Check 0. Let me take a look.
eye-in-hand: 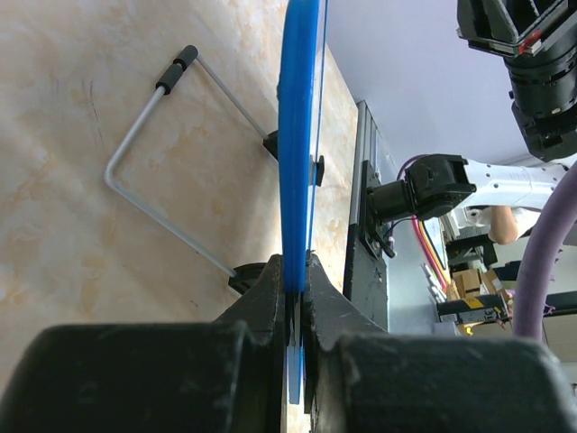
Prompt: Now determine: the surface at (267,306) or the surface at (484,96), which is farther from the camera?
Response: The surface at (484,96).

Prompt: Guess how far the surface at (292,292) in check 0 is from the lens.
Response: 10.0 centimetres.

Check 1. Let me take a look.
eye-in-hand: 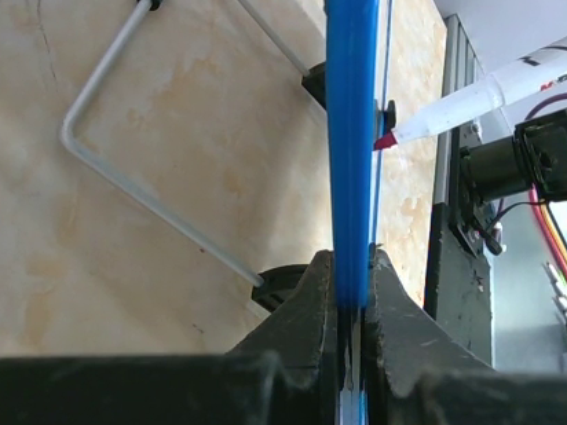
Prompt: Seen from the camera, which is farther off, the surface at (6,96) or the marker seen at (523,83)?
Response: The surface at (6,96).

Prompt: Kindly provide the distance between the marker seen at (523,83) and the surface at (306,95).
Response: 22.4 centimetres.

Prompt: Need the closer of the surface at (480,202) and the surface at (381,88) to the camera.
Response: The surface at (381,88).

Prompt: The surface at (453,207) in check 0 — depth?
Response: 50.6 centimetres.

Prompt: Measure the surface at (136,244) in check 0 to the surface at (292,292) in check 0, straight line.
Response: 12.9 centimetres.

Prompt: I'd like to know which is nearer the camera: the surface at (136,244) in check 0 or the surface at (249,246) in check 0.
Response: The surface at (136,244) in check 0.

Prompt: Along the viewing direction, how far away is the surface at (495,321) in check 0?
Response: 82.7 centimetres.

